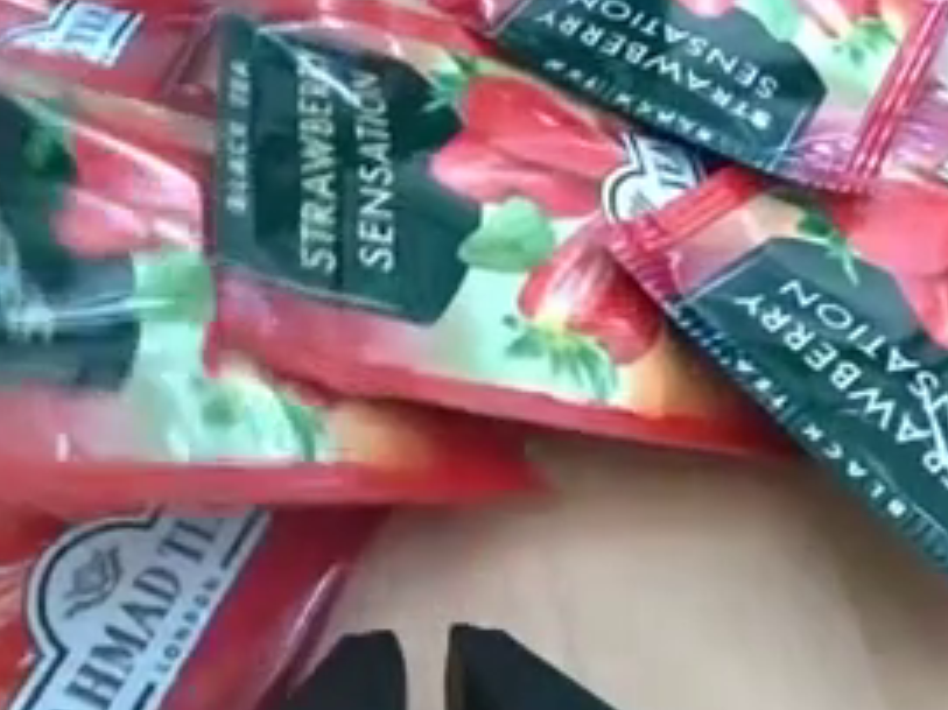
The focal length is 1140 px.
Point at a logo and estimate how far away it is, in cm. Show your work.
Pixel: (134, 575)
Opposite edges: (37, 563), (191, 652)
Size in pixels = √((191 − 37)² + (652 − 563)²) = 178 px
Physical size ≈ 1.8 cm
Distance from the camera = focal length × physical size / size in pixels = 1140 × 1.8 / 178 = 11.5 cm
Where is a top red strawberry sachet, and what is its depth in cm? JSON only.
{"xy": [428, 187], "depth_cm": 13.4}
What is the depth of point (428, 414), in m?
0.125
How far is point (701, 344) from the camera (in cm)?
12.9
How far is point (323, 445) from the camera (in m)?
0.118
